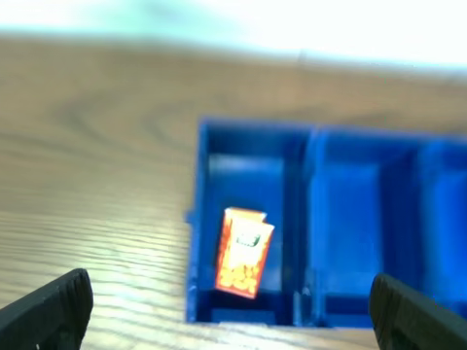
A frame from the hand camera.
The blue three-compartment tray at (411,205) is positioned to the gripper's right.
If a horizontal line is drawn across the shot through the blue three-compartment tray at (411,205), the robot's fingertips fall below it.
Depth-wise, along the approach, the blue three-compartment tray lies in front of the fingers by 17.6 centimeters.
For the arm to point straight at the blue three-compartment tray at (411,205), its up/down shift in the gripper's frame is 7.3 centimeters down.
